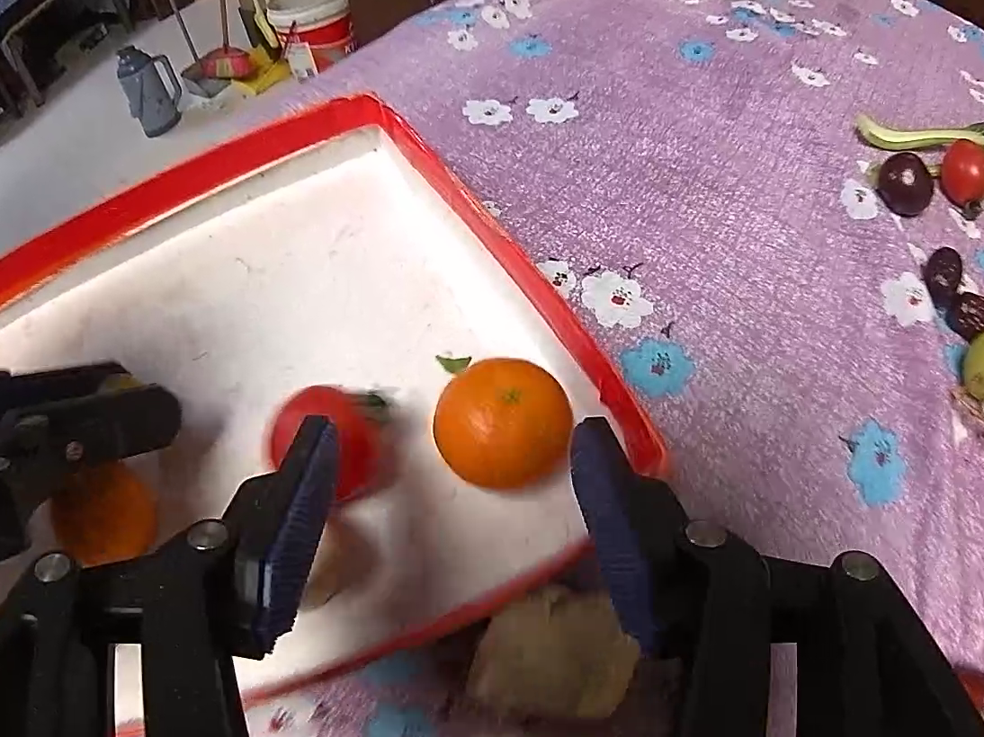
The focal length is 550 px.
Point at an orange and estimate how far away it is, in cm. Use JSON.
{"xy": [505, 415], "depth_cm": 13.3}
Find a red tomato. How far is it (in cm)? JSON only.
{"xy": [344, 407], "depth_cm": 14.0}
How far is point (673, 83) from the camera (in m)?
0.266
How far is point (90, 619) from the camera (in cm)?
5.7
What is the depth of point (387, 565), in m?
0.136
